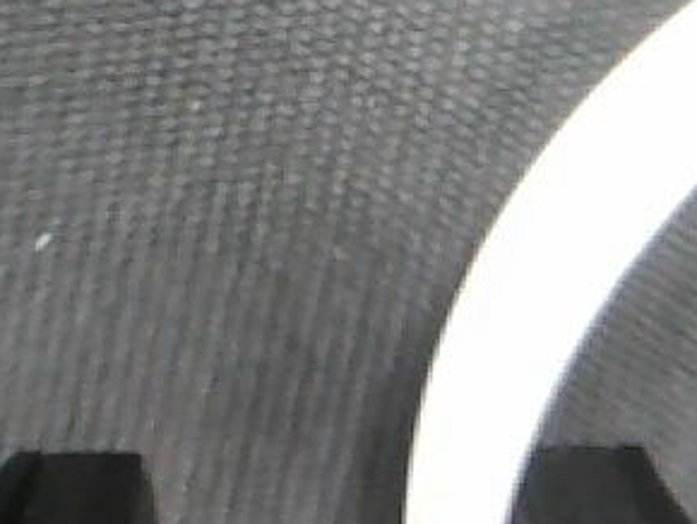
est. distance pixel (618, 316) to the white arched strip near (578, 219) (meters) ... 0.020
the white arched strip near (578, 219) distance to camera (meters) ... 0.118
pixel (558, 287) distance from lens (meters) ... 0.119
